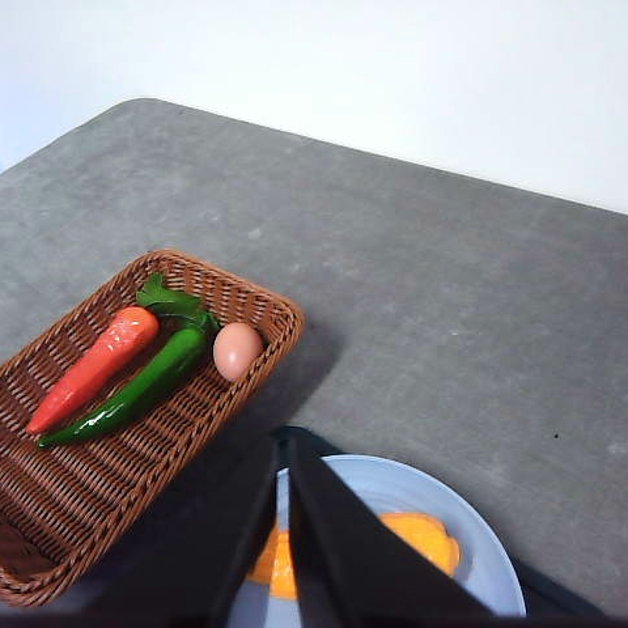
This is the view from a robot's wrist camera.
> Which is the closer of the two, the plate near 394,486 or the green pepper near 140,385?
the plate
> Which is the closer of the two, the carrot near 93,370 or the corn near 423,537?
the corn
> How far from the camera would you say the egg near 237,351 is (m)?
0.482 meters
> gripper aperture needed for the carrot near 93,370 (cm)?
3.1 centimeters
